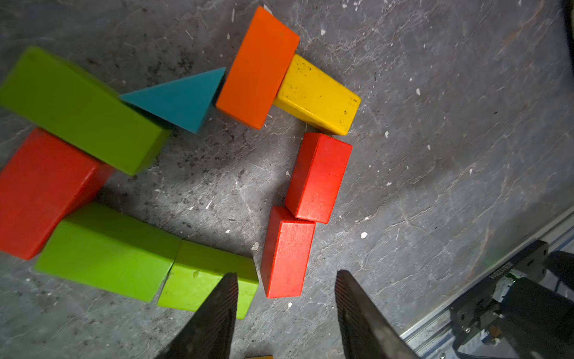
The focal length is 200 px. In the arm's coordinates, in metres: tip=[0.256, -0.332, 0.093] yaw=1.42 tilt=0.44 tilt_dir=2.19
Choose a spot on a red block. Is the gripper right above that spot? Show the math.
Red block: at (290, 232)
Spot straight below the gripper: (256, 221)
Offset right in the picture: about 0.020 m
Offset up in the picture: about 0.001 m
Picture right, in the arm's axes = (cos(yaw), sin(yaw)) = (cos(1.42), sin(1.42)) = (0.150, 0.989)
Picture up, in the arm's axes = (-sin(yaw), cos(yaw)) = (-0.989, 0.150)
Move = offset right * picture right + offset up * picture up = 0.020 * (0.150, 0.989) + 0.001 * (-0.989, 0.150) = (0.002, 0.020) m
Target = tip + move = (0.256, -0.332) + (0.002, 0.020) = (0.258, -0.312) m
Length of the move = sqrt(0.002^2 + 0.020^2) = 0.02010 m
Lined up (within 0.02 m)? 0.02010 >= 0.02, so no
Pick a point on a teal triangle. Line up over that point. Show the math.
Teal triangle: at (180, 100)
Spot straight below the gripper: (256, 221)
Offset right in the picture: about -0.045 m
Offset up in the picture: about 0.084 m
Picture right, in the arm's axes = (cos(yaw), sin(yaw)) = (cos(1.42), sin(1.42)) = (0.150, 0.989)
Picture up, in the arm's axes = (-sin(yaw), cos(yaw)) = (-0.989, 0.150)
Move = offset right * picture right + offset up * picture up = -0.045 * (0.150, 0.989) + 0.084 * (-0.989, 0.150) = (-0.090, -0.032) m
Target = tip + move = (0.256, -0.332) + (-0.090, -0.032) = (0.166, -0.364) m
Length of the move = sqrt((-0.090)^2 + (-0.032)^2) = 0.096 m
Lined up before moving (within 0.02 m)? 0.096 >= 0.02, so no
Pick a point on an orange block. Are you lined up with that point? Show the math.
Orange block: at (258, 71)
Spot straight below the gripper: (256, 221)
Offset right in the picture: about -0.002 m
Offset up in the picture: about 0.102 m
Picture right, in the arm's axes = (cos(yaw), sin(yaw)) = (cos(1.42), sin(1.42)) = (0.150, 0.989)
Picture up, in the arm's axes = (-sin(yaw), cos(yaw)) = (-0.989, 0.150)
Move = offset right * picture right + offset up * picture up = -0.002 * (0.150, 0.989) + 0.102 * (-0.989, 0.150) = (-0.101, 0.013) m
Target = tip + move = (0.256, -0.332) + (-0.101, 0.013) = (0.155, -0.319) m
Length of the move = sqrt((-0.101)^2 + 0.013^2) = 0.102 m
Lined up (within 0.02 m)? 0.102 >= 0.02, so no
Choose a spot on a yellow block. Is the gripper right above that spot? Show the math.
Yellow block: at (314, 97)
Spot straight below the gripper: (256, 221)
Offset right in the picture: about 0.036 m
Offset up in the picture: about 0.089 m
Picture right, in the arm's axes = (cos(yaw), sin(yaw)) = (cos(1.42), sin(1.42)) = (0.150, 0.989)
Picture up, in the arm's axes = (-sin(yaw), cos(yaw)) = (-0.989, 0.150)
Move = offset right * picture right + offset up * picture up = 0.036 * (0.150, 0.989) + 0.089 * (-0.989, 0.150) = (-0.083, 0.049) m
Target = tip + move = (0.256, -0.332) + (-0.083, 0.049) = (0.173, -0.283) m
Length of the move = sqrt((-0.083)^2 + 0.049^2) = 0.096 m
Lined up (within 0.02 m)? 0.096 >= 0.02, so no
